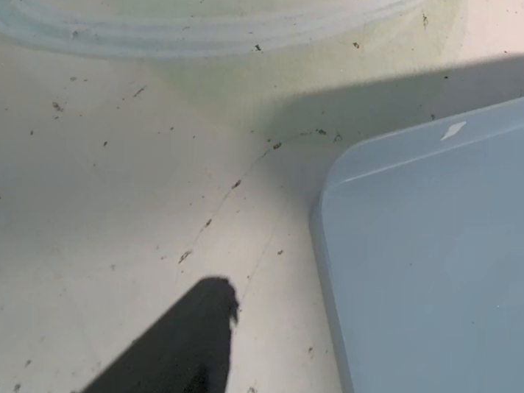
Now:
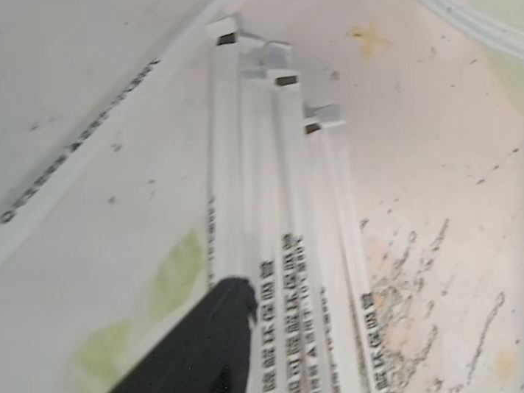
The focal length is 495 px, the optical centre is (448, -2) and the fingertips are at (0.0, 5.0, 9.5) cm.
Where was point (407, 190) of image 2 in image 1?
[46, 338]
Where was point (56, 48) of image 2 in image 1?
out of view
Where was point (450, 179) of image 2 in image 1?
[127, 281]
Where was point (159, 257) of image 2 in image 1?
out of view
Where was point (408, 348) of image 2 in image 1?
out of view
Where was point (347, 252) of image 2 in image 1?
out of view
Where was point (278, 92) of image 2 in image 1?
out of view
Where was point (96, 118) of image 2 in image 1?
out of view
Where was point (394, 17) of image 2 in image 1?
out of view
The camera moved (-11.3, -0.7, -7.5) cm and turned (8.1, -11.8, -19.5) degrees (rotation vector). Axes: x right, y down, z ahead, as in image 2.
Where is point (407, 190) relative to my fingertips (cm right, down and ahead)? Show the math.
Same point in image 1: (46, 338)
Lens distortion: small
Corrected for the turn = (46, 338) rotated by (-8.1, 11.8, 19.5) degrees = (77, 253)
Disparity in x = 77 - 407 = -330 px
Pixels from centre = 77 - 448 = -371 px
Depth = (focal length * move right - pixels from centre * move ahead) / disparity = (495 * (-11.3) - (-371) * (-7.5)) / (-330) = (-5593.5 - 2782.5) / (-330) = -8376 / (-330) = 25.4 cm
Right of the camera ~ -2.1 cm
Down from the camera ~ 9.1 cm
Offset = (right, down, depth) - fingertips = (-2.1, 9.1, 25.4) - (0.0, 5.0, 9.5) = (-2.1, 4.1, 15.9) cm
Between the fingers? no
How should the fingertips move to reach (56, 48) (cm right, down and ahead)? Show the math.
Same point in image 1: out of view, so can't triangulate
Estimated depth ~ 21.1 cm
Right of the camera ~ -16.7 cm
Down from the camera ~ 1.9 cm
Offset = (right, down, depth) - fingertips = (-16.7, 1.9, 21.1) - (0.0, 5.0, 9.5) = (-16.7, -3.1, 11.6) cm
Between the fingers? no
